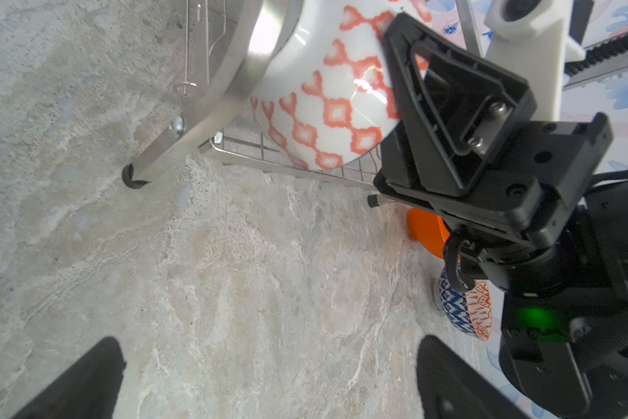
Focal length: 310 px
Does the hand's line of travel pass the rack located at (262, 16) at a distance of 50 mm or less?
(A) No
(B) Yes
A
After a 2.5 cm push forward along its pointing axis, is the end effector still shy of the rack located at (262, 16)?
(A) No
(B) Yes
B
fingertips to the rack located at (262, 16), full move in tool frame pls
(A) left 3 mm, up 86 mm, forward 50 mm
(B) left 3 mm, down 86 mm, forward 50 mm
A
